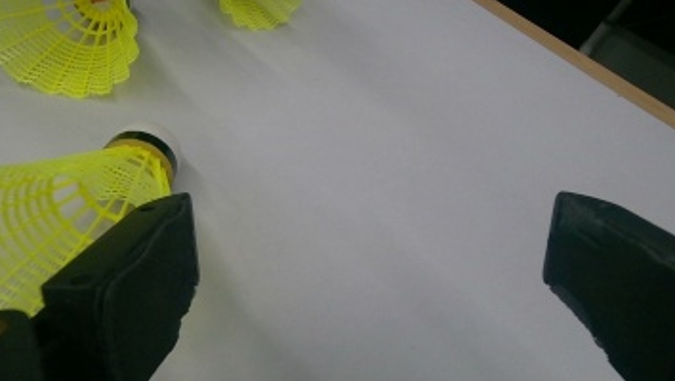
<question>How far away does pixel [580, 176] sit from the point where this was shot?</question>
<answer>25.4 cm.</answer>
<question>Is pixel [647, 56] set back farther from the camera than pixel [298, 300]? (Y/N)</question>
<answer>Y.</answer>
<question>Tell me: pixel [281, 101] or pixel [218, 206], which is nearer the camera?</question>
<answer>Pixel [218, 206].</answer>
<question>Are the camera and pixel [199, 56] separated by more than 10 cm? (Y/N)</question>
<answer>Y.</answer>
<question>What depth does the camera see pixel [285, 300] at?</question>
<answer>15.3 cm.</answer>
